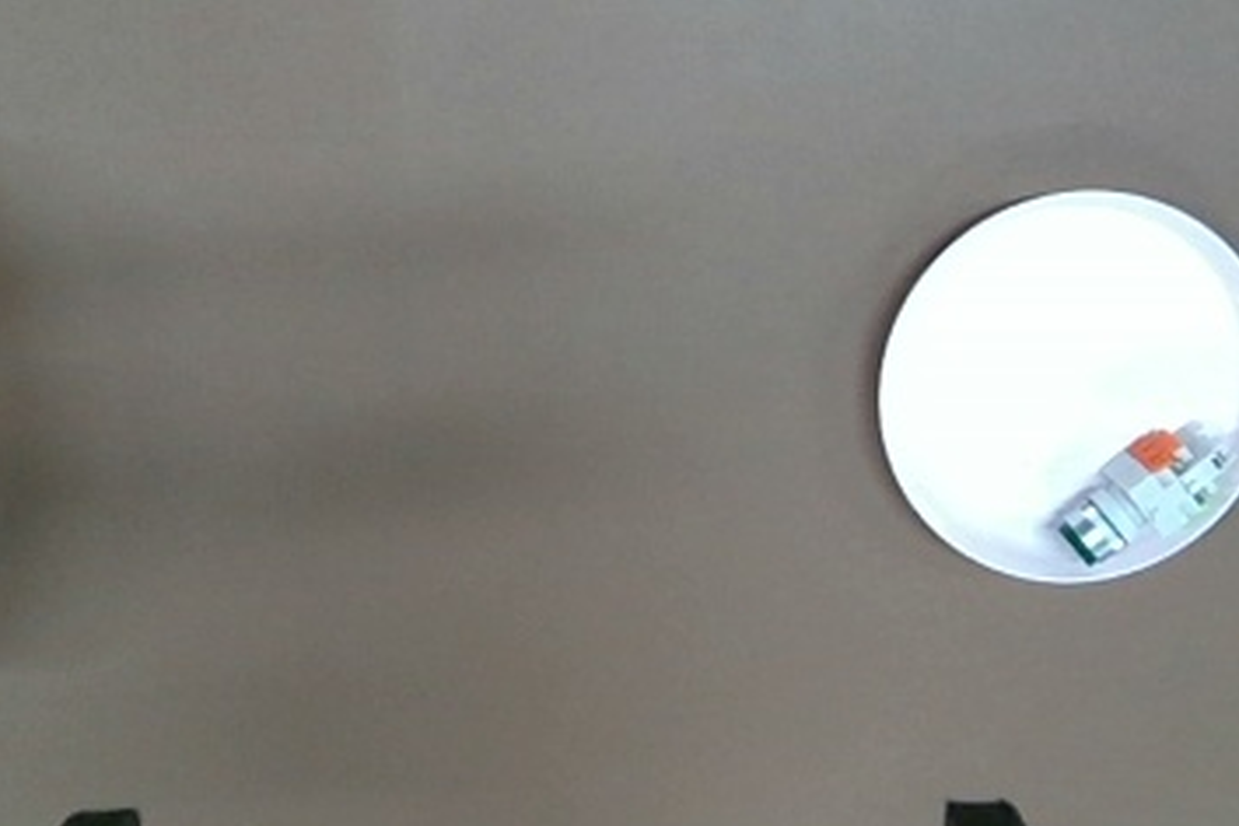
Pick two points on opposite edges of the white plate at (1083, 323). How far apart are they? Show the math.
Physical size ≈ 18.6 cm
Opposite edges: (937, 531), (1224, 244)
Size in pixels = √((1224 − 937)² + (531 − 244)²) = 406 px
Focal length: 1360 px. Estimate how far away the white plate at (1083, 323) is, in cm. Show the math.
Depth = focal length × physical size / size in pixels = 1360 × 18.6 / 406 = 62.3 cm
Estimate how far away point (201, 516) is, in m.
0.644
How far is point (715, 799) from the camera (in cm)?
67.7
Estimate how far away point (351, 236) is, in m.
0.620
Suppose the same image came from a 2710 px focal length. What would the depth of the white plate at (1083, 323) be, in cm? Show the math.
Depth = focal length × physical size / size in pixels = 2710 × 18.6 / 406 = 124.2 cm
